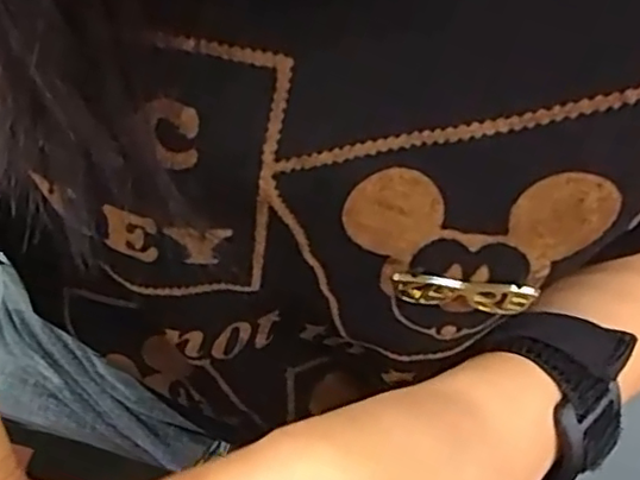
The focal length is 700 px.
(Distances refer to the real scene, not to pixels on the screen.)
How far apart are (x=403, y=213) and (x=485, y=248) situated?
22 millimetres

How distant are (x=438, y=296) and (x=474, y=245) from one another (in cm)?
2.1

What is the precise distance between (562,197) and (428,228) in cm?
2.9

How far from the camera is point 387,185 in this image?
169 mm

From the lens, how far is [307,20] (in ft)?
0.505

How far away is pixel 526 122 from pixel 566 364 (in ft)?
0.303

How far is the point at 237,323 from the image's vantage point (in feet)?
0.763

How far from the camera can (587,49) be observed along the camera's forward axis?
0.477 feet

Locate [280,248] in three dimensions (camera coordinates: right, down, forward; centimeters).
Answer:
(-1.2, 0.3, 19.7)

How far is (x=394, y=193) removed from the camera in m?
0.170

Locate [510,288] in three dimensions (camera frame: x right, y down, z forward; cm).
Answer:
(4.7, 1.3, 18.4)

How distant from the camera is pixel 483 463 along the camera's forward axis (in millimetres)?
177

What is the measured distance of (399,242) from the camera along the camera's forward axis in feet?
0.591

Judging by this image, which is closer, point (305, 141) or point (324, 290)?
point (305, 141)

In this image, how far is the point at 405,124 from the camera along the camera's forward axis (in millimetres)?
161

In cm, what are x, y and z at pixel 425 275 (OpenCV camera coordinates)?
(2.6, 1.0, 18.6)

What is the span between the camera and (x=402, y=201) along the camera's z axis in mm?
170

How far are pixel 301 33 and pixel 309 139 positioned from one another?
0.075ft
